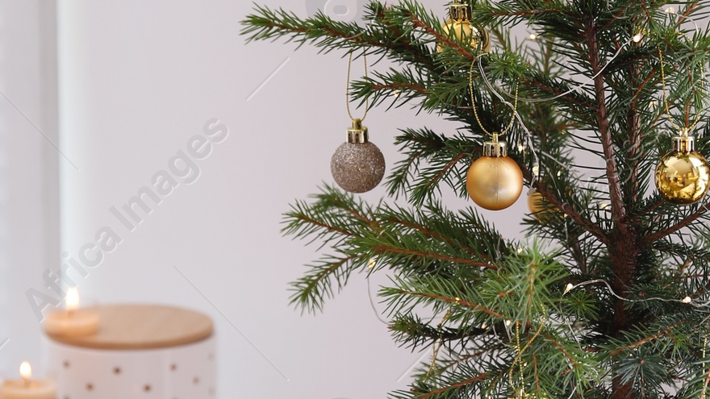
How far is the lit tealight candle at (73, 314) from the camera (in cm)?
137.7
